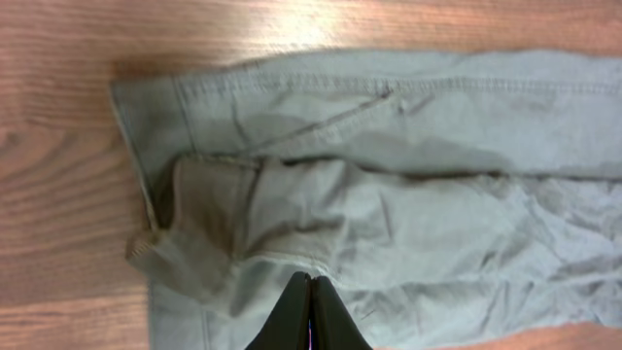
Measured against the claw, the grey fabric at [467, 256] lies right.
Along where the gripper points, the separation between its tips and the grey fabric at [467, 256] is 128 mm.
